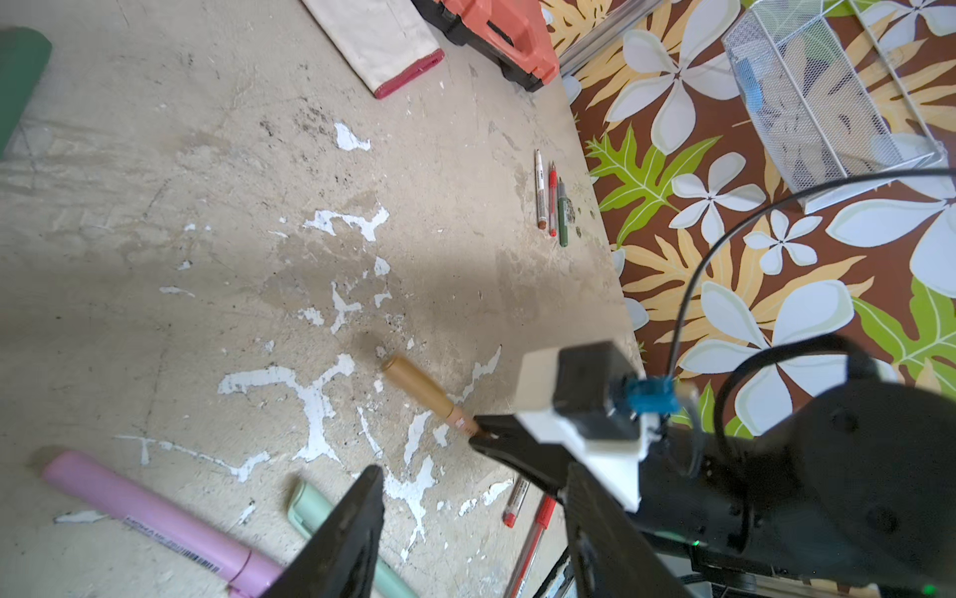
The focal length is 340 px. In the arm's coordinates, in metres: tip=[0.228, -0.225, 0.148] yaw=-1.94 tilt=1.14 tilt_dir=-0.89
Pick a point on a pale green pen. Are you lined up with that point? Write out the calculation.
Pale green pen: pixel (310, 507)
Spot straight below the gripper: (291, 475)
Error right in the image ≈ 0.011 m
Error up in the image ≈ -0.014 m
Image right, in the arm's axes = (cos(yaw), sin(yaw)) = (cos(-1.94), sin(-1.94)) = (-0.361, -0.933)
Image up, in the arm's axes = (-sin(yaw), cos(yaw)) = (0.933, -0.361)
Move = error right · image right + error up · image up = 0.011 · (-0.361, -0.933) + (-0.014) · (0.933, -0.361) = (-0.017, -0.005) m
Target = tip + move = (0.228, -0.225) + (-0.017, -0.005) = (0.211, -0.230) m
Distance to move = √((-0.017)² + (-0.005)²) = 0.018 m
Lined up (within 0.02 m)? 0.018 < 0.02, so yes
